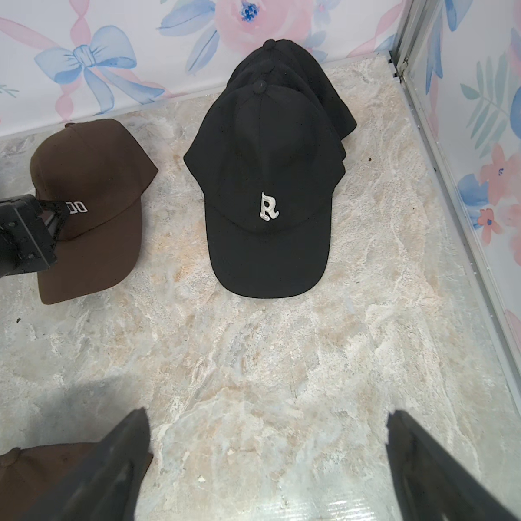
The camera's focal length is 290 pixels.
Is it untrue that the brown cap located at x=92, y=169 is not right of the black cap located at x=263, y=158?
No
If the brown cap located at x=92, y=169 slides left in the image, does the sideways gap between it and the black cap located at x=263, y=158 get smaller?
No
